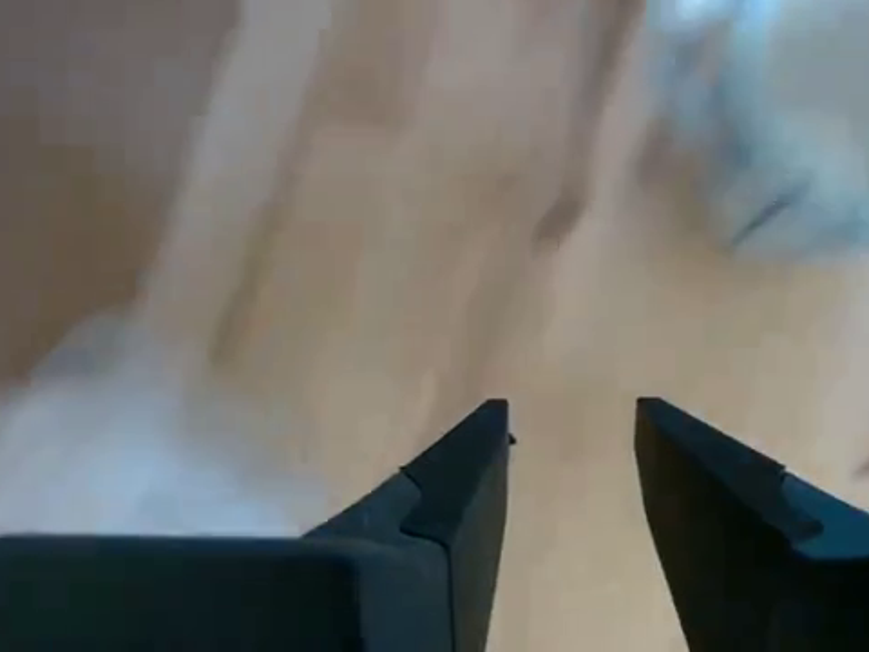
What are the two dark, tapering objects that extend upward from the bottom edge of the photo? Gripper fingers
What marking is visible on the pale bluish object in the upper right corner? A short dark line
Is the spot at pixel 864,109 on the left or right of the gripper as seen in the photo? right
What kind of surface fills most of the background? A light brown wooden surface
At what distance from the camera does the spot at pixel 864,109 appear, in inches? 9.6
